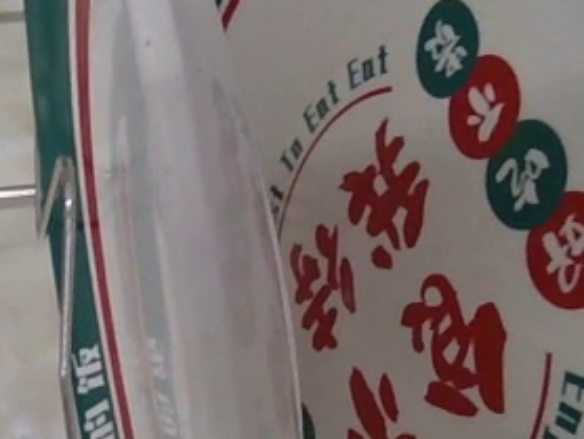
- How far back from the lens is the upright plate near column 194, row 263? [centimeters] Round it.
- Around 6 cm
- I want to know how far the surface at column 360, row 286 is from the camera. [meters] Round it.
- Around 0.16 m
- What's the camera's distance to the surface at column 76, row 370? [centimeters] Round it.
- Around 19 cm
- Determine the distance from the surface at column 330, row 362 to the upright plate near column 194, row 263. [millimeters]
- Around 109 mm
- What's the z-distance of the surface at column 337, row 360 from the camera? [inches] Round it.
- Around 7 in
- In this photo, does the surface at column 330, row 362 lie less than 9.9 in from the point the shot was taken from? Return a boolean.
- True
